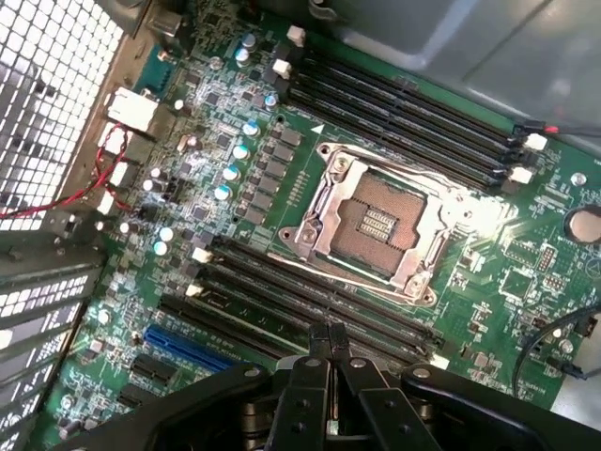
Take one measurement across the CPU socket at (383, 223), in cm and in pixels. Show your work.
Real size ≈ 8.3 cm
Endpoints: (313, 195), (444, 248)
Size in pixels = √((444 - 313)² + (248 - 195)²) = 141 px
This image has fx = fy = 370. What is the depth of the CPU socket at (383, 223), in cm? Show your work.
Depth = focal length × real size / size in pixels = 370 × 8.3 / 141 = 21.8 cm
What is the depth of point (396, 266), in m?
0.219
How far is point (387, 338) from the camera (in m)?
0.219
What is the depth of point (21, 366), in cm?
19.1
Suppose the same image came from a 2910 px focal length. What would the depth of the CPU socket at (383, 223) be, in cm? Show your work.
Depth = focal length × real size / size in pixels = 2910 × 8.3 / 141 = 171.3 cm
